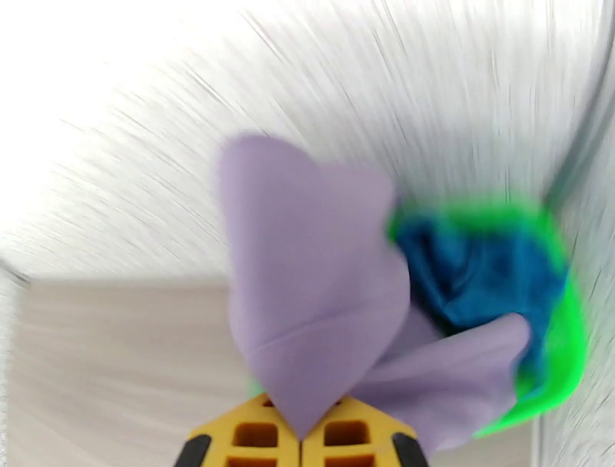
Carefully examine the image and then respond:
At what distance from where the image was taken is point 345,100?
0.257 metres

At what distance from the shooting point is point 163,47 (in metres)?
0.207

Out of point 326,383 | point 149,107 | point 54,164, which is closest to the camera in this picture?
point 326,383

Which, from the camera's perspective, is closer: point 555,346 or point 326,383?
point 326,383

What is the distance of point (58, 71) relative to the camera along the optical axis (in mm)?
203

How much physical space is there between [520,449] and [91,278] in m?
0.812

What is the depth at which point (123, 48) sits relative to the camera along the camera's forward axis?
20.1cm

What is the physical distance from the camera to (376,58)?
22.0 centimetres

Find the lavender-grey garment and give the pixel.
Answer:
[307,284]

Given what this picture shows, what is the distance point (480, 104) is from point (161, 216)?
39.6 cm

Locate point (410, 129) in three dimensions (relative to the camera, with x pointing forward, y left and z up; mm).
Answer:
(279, -98, 101)

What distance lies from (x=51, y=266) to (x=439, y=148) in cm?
77.0

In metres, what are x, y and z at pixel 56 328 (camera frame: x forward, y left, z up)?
(0.514, 0.541, -0.199)

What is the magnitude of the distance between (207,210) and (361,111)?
225 millimetres

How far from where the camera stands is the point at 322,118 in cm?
27.6

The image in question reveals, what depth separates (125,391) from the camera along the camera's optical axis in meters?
0.419

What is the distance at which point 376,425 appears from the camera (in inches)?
2.54
